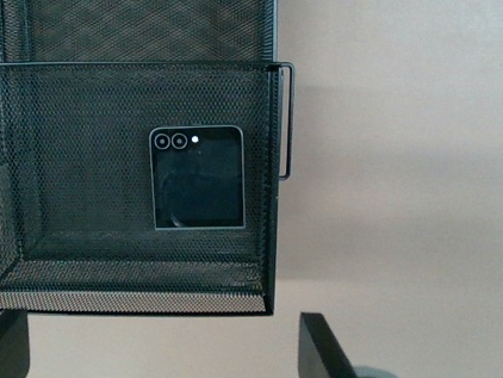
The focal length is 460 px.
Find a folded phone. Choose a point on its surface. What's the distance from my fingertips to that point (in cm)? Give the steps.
Where the fingertips would meet: pixel (168, 323), depth ~ 16.4 cm
Folded phone: pixel (196, 177), depth ~ 35.9 cm
Ahead = object depth - fingertip depth = 35.9 - 16.4 = 19.5 cm
Right of the fingertips ~ 0.9 cm
Down from the fingertips ~ -4.3 cm
Total distance = sqrt(ahead**2 + right**2 + down**2) = sqrt(19.5**2 + 0.9**2 + (-4.3)**2) = 20.0 cm
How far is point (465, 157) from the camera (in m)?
0.488
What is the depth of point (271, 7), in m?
0.381
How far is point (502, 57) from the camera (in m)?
0.466
